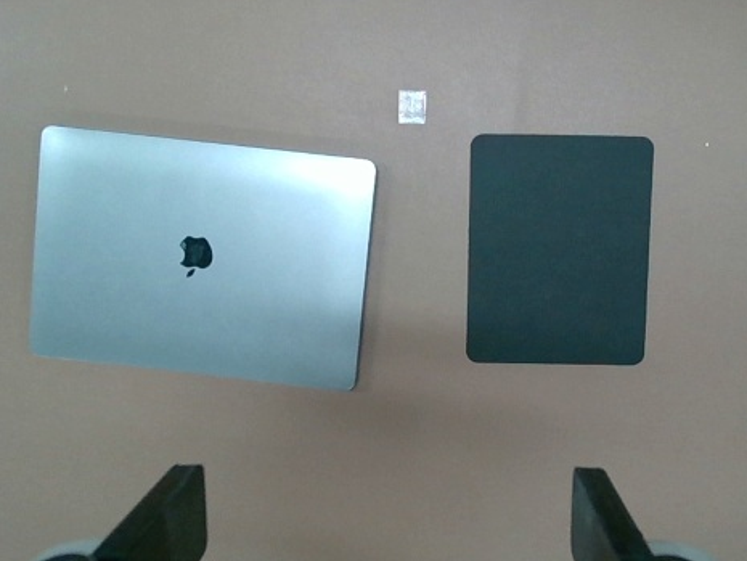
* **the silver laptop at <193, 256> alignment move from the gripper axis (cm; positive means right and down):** -20.2, -1.9
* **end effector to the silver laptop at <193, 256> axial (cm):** 39.7
